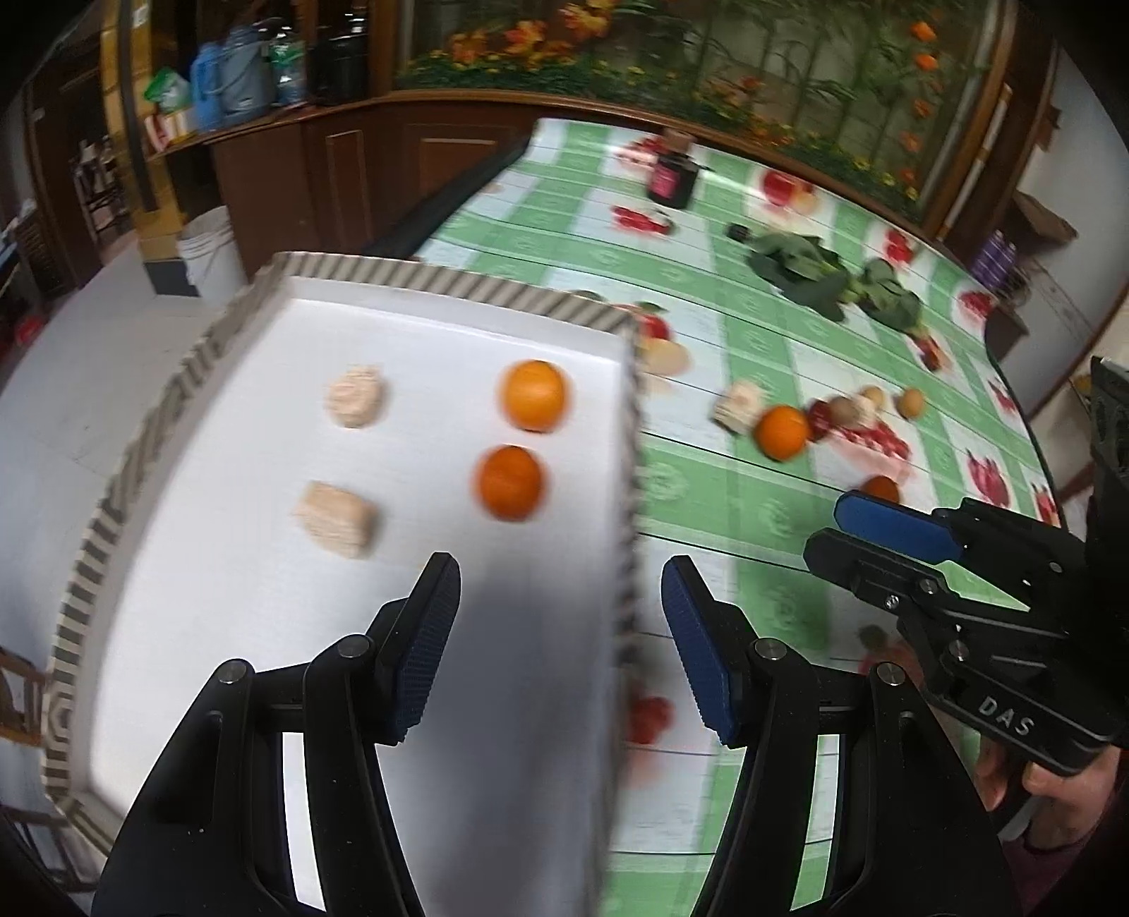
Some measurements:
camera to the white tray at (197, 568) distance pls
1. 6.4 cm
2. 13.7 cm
2

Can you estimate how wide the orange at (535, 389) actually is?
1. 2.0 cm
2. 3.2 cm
2

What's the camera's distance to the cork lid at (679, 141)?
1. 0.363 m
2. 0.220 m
1

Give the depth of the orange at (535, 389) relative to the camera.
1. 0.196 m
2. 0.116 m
1

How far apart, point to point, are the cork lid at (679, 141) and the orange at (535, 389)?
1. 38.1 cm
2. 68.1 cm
1

